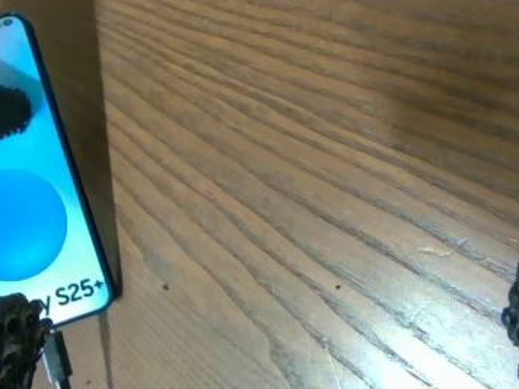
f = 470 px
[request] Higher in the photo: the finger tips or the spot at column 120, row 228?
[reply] The spot at column 120, row 228 is higher in the photo.
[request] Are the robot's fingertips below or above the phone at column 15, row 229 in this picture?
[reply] The robot's fingertips appear below the phone at column 15, row 229 in the picture.
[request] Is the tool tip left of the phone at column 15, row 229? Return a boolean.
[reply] False
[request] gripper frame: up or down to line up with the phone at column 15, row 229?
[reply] In the tool frame, the vertical direction toward the phone at column 15, row 229 is down.
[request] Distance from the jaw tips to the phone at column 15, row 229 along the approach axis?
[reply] The forward offset of the phone at column 15, row 229 from the gripper's fingertips along the gripper's pointing direction is 0.122 m.
